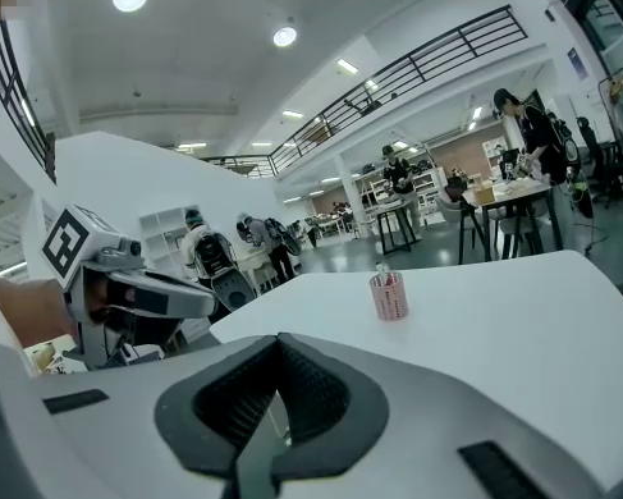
more distant of the holder at pixel <390, 294> / point <246, 195> - point <246, 195>
the holder at pixel <390, 294> → point <233, 364> length - 44 centimetres
point <433, 105>-point <218, 78> closer to camera - point <433, 105>
range offset point <422, 198> behind point <233, 364> - 456 centimetres
